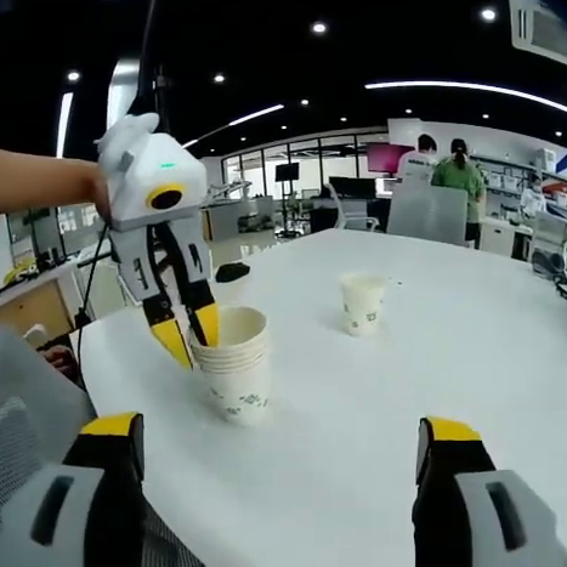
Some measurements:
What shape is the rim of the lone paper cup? The rim is round.
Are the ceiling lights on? Yes, the ceiling lights are on.
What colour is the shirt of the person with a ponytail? The shirt is green.
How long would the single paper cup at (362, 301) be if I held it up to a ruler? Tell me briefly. About 3.6 inches.
